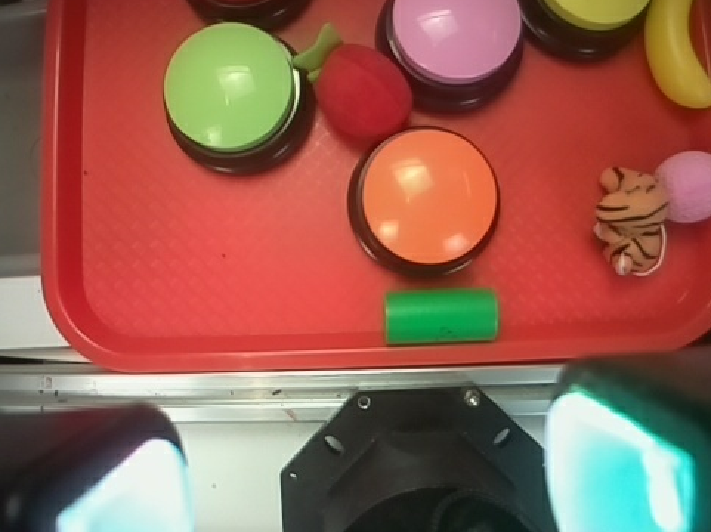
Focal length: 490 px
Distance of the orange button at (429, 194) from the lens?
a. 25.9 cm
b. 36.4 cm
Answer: a.
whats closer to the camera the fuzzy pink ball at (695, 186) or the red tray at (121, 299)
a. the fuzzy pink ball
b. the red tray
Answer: a.
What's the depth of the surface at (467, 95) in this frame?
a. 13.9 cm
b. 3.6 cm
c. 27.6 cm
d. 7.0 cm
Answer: c.
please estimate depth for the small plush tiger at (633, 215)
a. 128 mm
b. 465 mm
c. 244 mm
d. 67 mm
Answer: c.
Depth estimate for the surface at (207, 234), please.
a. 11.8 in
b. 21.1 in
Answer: a.
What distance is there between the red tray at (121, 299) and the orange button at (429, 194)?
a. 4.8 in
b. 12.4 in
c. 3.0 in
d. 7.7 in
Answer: d.
